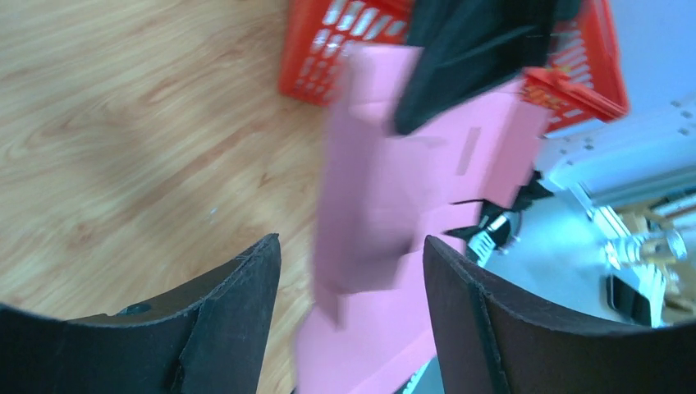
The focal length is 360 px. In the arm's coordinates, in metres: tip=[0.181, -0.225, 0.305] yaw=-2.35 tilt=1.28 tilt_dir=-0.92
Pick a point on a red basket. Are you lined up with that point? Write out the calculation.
Red basket: at (329, 24)
Where the gripper would land, going straight down: (329, 252)
Gap right in the image ≈ 0.031 m
Gap up in the image ≈ 0.252 m
Image right, in the arm's axes = (cos(yaw), sin(yaw)) = (cos(-2.35), sin(-2.35)) = (-0.703, -0.711)
Image up, in the arm's axes = (-sin(yaw), cos(yaw)) = (0.711, -0.703)
Move = gap right × image right + gap up × image up = 0.031 × (-0.703, -0.711) + 0.252 × (0.711, -0.703) = (0.157, -0.199) m
New position = tip + move = (0.181, -0.225) + (0.157, -0.199) = (0.338, -0.424) m
Distance to move = √(0.157² + (-0.199)²) = 0.253 m
Lined up (within 0.02 m)? 0.253 ≥ 0.02, so no
